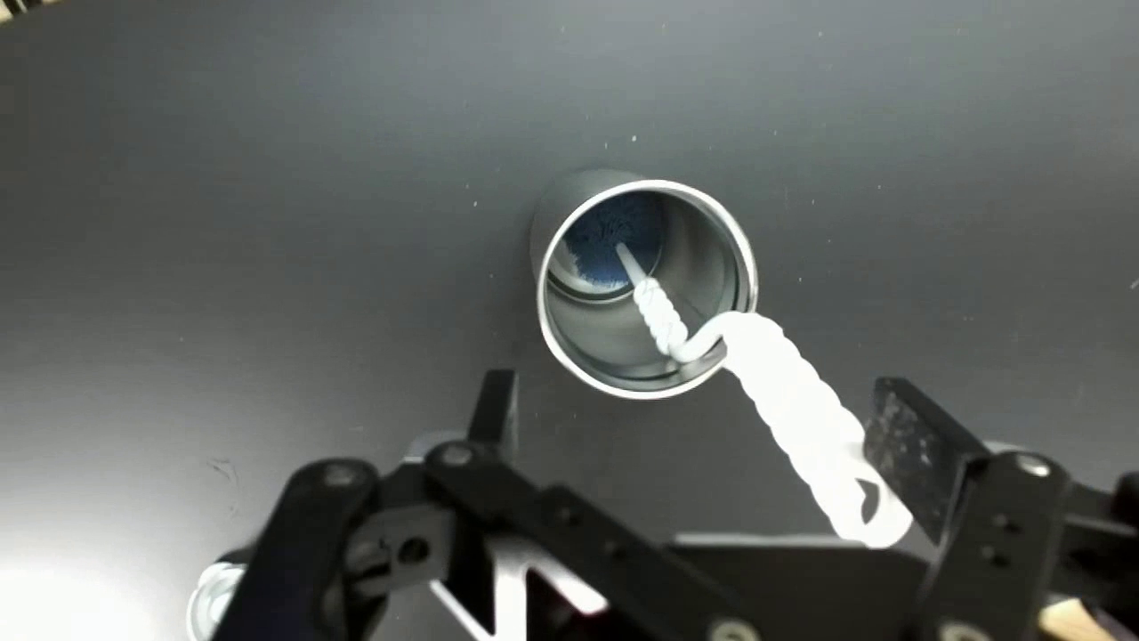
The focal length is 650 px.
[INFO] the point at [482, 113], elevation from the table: 0 mm
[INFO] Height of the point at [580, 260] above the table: 29 mm
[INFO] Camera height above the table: 479 mm
